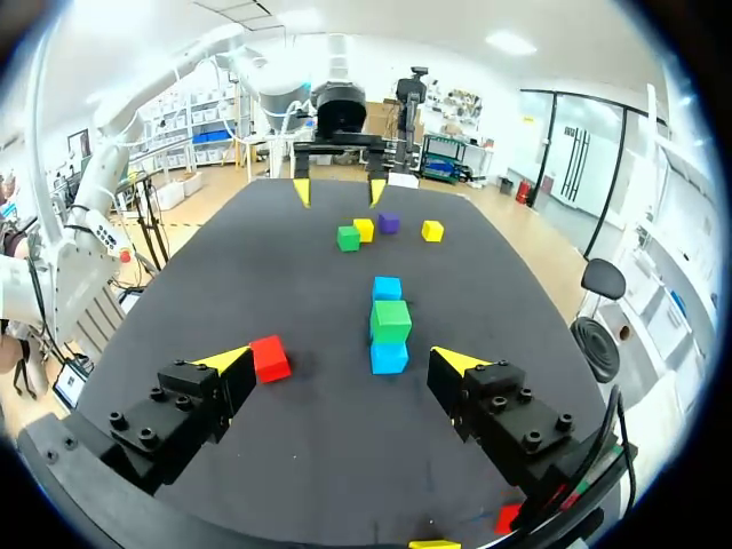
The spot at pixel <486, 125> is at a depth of 3.5 metres.
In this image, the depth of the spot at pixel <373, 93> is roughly 3.4 metres.
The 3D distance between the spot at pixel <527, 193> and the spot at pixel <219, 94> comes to 6.0 metres.
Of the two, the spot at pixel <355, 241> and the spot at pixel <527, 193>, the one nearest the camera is the spot at pixel <355, 241>.
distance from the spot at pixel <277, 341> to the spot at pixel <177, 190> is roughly 3.2 metres
